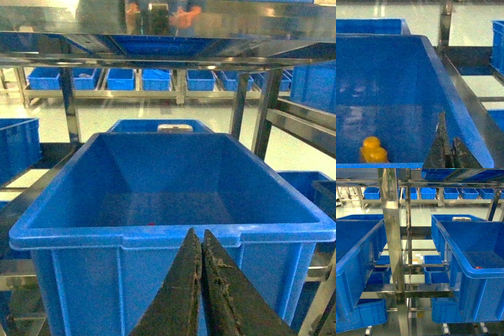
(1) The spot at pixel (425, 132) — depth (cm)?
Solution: 55 centimetres
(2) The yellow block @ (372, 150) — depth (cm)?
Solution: 47 centimetres
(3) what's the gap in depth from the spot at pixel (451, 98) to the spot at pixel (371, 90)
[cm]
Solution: 34 centimetres
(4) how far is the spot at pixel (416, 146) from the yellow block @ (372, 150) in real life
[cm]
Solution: 13 centimetres
